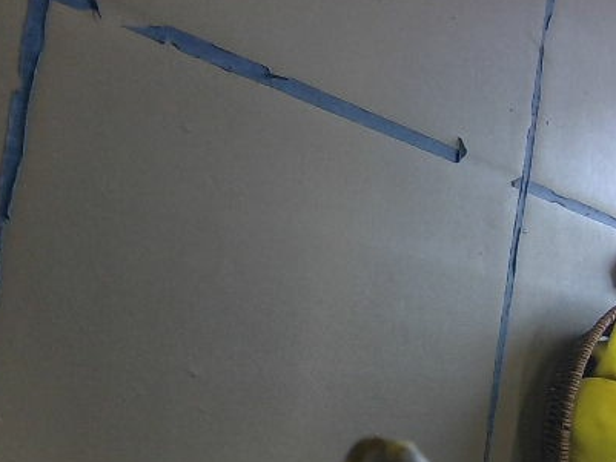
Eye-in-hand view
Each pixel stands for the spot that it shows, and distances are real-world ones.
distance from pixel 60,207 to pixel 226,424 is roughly fifteen centimetres
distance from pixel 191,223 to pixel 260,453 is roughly fourteen centimetres
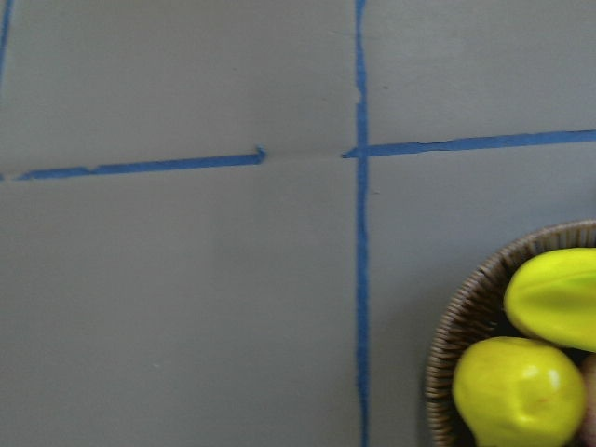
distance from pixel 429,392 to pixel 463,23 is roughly thirty-one centimetres
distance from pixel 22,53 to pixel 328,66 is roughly thirty-four centimetres
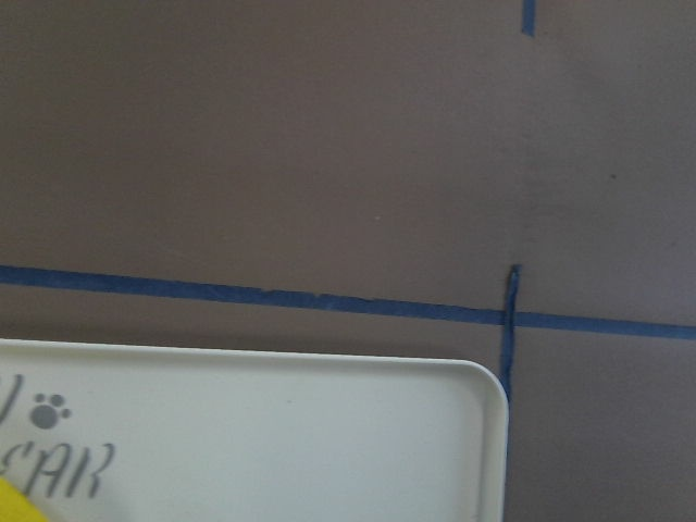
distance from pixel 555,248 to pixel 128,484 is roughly thirty-one centimetres
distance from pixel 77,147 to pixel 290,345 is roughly seventeen centimetres
